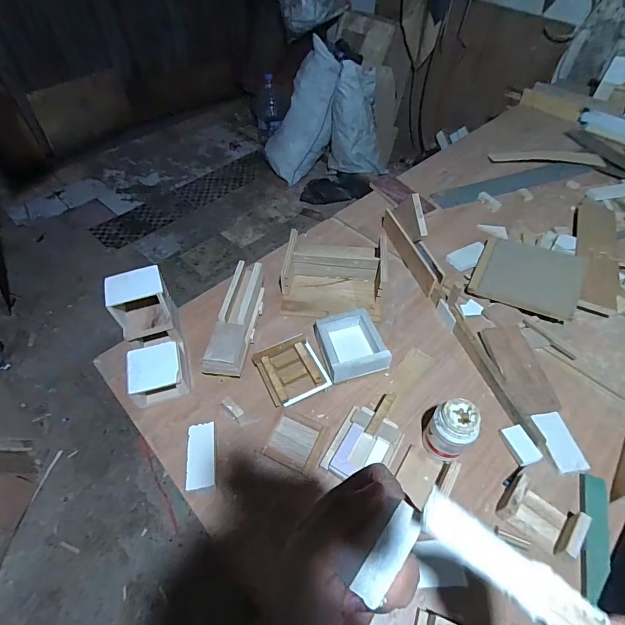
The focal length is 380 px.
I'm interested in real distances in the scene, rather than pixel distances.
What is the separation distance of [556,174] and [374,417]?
114.5 cm

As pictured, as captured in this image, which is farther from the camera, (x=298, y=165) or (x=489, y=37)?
(x=298, y=165)

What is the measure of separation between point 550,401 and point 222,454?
0.674 metres

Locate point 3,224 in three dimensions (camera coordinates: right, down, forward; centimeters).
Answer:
(-172.6, -49.1, 212.9)

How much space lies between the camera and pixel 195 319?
923 mm

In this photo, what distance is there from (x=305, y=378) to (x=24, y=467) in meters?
1.192

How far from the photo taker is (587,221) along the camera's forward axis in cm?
115.1

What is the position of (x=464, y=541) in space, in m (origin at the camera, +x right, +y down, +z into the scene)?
(0.082, 0.124, 0.206)

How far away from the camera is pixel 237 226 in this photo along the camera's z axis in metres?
2.257

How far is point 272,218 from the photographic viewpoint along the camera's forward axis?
231.7 cm

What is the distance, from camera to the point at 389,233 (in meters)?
1.143

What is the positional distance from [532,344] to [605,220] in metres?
0.569

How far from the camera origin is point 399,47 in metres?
2.304

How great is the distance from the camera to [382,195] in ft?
4.116

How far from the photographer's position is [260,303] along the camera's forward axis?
94.4 cm

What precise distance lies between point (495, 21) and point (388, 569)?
8.433 ft

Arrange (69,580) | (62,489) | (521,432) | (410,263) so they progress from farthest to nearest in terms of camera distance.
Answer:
(62,489), (69,580), (410,263), (521,432)

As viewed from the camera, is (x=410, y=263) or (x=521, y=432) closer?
(x=521, y=432)

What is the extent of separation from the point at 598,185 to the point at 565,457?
100.0 centimetres

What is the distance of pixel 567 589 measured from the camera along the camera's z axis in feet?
0.706

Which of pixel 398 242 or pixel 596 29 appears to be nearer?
pixel 398 242

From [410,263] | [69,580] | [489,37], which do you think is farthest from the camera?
[489,37]

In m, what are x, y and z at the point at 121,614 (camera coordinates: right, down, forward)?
(-0.570, 0.900, 1.134)
